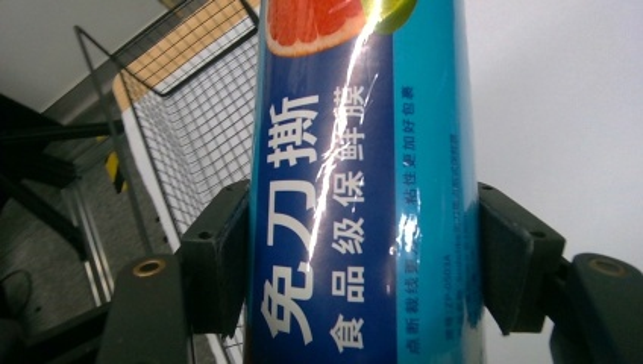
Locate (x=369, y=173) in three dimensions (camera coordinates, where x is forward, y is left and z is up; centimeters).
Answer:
(6.7, -1.0, 0.2)

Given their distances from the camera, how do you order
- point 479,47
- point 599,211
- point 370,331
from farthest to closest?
point 479,47
point 599,211
point 370,331

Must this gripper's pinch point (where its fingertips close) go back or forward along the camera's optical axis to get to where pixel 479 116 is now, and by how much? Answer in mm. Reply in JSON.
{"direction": "forward", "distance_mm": 171}

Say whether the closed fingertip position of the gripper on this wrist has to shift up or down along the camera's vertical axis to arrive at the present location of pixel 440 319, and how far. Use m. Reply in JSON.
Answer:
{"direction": "down", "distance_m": 0.020}

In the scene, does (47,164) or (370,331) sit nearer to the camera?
(370,331)

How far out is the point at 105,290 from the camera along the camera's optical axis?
1268mm

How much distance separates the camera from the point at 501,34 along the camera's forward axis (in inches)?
11.79

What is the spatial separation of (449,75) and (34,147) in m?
1.852

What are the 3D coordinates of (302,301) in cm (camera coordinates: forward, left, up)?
(6.7, 0.4, -2.4)

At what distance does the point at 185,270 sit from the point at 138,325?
0.018m

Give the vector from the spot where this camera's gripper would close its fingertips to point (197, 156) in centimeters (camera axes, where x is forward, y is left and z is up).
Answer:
(25.2, 14.7, 3.6)

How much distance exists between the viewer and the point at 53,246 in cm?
140.9

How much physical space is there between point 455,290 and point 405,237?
1.6 centimetres

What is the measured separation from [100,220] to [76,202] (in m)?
0.190

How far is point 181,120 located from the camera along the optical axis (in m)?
0.389

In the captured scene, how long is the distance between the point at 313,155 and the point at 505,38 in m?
0.309

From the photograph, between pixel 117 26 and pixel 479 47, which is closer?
pixel 479 47

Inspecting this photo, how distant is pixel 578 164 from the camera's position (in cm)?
25.2

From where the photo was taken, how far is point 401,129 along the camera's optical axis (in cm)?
6.8

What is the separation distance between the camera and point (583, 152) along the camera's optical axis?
25.4 cm

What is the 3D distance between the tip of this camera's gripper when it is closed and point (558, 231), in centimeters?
21.6

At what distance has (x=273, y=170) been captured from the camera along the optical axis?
0.245 ft

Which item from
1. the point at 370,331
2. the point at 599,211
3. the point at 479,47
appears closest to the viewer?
the point at 370,331

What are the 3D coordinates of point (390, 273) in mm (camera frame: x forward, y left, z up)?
(64, -13, -18)

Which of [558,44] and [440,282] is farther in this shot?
[558,44]

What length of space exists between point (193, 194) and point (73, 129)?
4.158 feet

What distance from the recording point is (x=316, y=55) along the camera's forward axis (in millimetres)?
72
